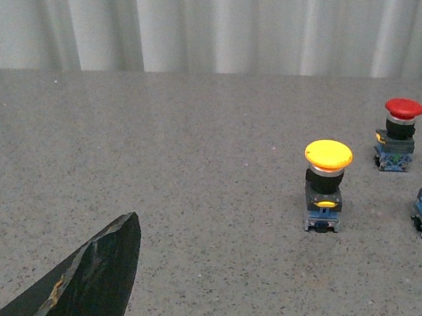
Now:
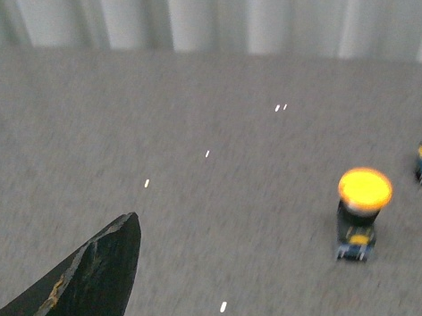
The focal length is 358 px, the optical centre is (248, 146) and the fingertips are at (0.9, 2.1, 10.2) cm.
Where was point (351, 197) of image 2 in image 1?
[316, 161]
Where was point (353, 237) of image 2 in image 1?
[320, 202]
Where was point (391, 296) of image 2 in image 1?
[359, 258]
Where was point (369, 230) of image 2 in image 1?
[335, 196]
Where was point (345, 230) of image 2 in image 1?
[313, 196]
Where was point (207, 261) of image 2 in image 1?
[182, 239]
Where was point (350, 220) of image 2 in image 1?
[317, 188]
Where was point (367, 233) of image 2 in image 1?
[333, 198]
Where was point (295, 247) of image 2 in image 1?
[267, 222]
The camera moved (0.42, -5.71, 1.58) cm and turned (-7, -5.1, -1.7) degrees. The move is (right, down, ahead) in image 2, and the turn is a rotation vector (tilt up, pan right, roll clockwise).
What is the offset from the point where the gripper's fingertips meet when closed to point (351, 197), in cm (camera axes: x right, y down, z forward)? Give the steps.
Same point in image 1: (316, 161)
Lens distortion: small
Without the rotation = (316, 161) rotated by (7, 5.1, 1.7) degrees = (350, 120)
Shift in y = 120 - 197 = -77 px
Pixels from centre = 120 - 146 = -26 px
Depth = (focal length · move down - pixels from centre · move ahead) / shift = (358 · (-5.71) - (-26) · 1.58) / (-77) = (-2044.18 - (-41.08)) / (-77) = -2003.1 / (-77) = 26.0 cm
Right of the camera = (x - centre x) · depth / focal length = (351 - 248) · 26.0 / 358 = 7.5 cm
Down from the camera = (y - centre y) · depth / focal length = (197 - 146) · 26.0 / 358 = 3.7 cm
Offset = (right, down, depth) - fingertips = (7.5, 3.7, 26.0) - (0.9, 2.1, 10.2) = (6.6, 1.6, 15.8) cm
If I closed now, would that point be between the fingertips? no
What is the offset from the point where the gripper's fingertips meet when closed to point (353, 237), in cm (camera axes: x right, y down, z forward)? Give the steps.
Same point in image 1: (320, 202)
Lens distortion: small
Without the rotation = (320, 202) rotated by (7, 5.1, 1.7) degrees = (352, 161)
Shift in y = 161 - 237 = -76 px
Pixels from centre = 161 - 146 = 15 px
Depth = (focal length · move down - pixels from centre · move ahead) / shift = (358 · (-5.71) - 15 · 1.58) / (-76) = (-2044.18 - 23.7) / (-76) = -2067.88 / (-76) = 27.2 cm
Right of the camera = (x - centre x) · depth / focal length = (353 - 248) · 27.2 / 358 = 8.0 cm
Down from the camera = (y - centre y) · depth / focal length = (237 - 146) · 27.2 / 358 = 6.9 cm
Offset = (right, down, depth) - fingertips = (8.0, 6.9, 27.2) - (0.9, 2.1, 10.2) = (7.1, 4.8, 17.0) cm
If I closed now, would that point be between the fingertips? no
